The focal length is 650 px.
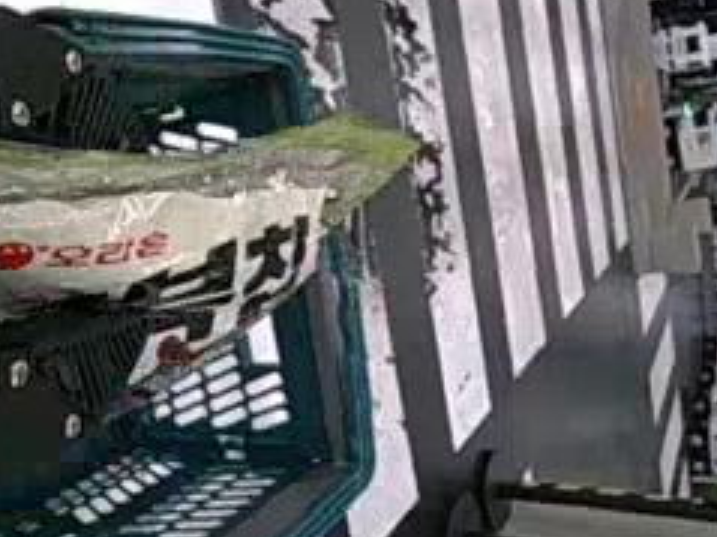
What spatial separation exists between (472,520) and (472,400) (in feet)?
1.513

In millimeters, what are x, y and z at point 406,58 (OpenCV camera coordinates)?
(176, -775, 2369)

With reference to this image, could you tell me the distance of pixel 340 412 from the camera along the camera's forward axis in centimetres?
29.4

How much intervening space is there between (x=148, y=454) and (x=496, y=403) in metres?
2.695

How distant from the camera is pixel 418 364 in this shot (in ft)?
7.561

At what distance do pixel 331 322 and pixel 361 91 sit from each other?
1.891 m

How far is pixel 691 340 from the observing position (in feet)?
32.062

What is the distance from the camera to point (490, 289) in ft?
9.582

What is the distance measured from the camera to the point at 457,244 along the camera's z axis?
8.703 ft

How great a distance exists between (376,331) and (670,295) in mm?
7176

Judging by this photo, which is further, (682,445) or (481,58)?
(682,445)

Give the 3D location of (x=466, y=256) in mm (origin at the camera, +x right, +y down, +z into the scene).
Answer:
(450, -51, 2725)

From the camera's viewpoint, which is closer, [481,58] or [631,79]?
[481,58]

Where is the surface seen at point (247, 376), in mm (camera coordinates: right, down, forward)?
(-55, 54, 328)

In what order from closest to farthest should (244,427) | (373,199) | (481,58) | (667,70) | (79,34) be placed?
(79,34), (244,427), (373,199), (481,58), (667,70)

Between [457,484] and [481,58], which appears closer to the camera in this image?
[457,484]

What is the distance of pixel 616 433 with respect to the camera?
496.6 centimetres

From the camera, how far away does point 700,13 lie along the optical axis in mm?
7694

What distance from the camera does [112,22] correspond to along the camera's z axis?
207 mm

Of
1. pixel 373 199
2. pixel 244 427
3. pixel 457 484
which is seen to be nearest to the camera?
pixel 244 427

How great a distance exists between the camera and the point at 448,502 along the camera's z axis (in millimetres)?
2440

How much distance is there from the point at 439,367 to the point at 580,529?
96.9 centimetres

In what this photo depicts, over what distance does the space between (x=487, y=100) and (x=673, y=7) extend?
6232 mm
